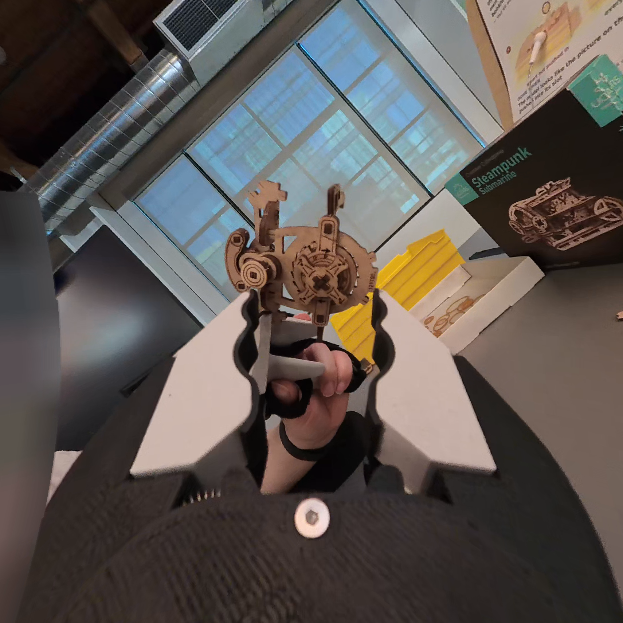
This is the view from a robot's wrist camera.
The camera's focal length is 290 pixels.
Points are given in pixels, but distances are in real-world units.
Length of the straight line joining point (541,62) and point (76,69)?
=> Approximately 3.336 m.
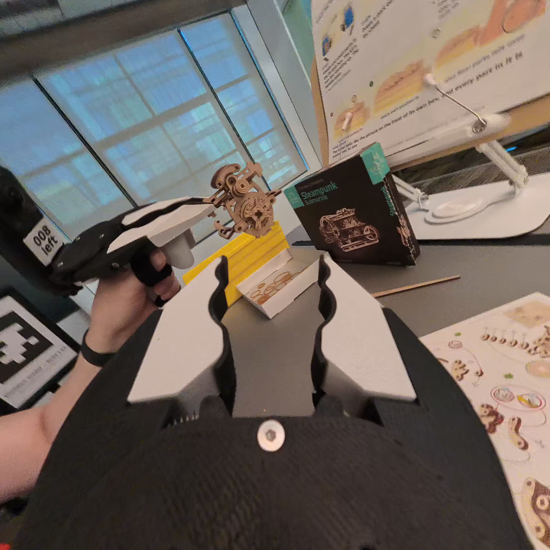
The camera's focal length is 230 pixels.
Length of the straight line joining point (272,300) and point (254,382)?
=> Approximately 0.146 m.
